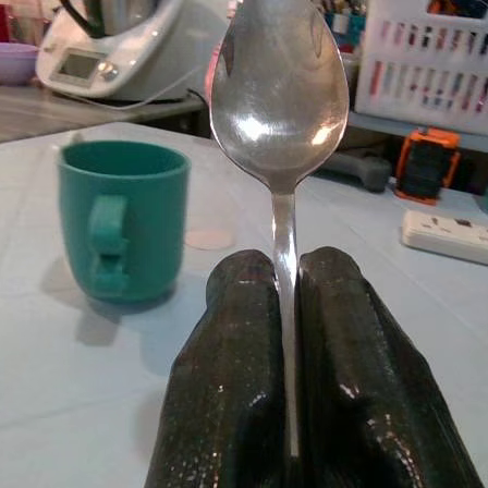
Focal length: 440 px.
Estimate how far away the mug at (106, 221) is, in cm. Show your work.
Actual size ~ 7.0 cm
Edges: (61, 221), (184, 221)
Apparent size = 184 - 61 = 123 px
Distance = focal length * actual size / apparent size = 440 * 7.0 / 123 = 25.0 cm
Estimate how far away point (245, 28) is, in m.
0.121
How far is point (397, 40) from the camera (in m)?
0.599
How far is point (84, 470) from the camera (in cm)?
18.0
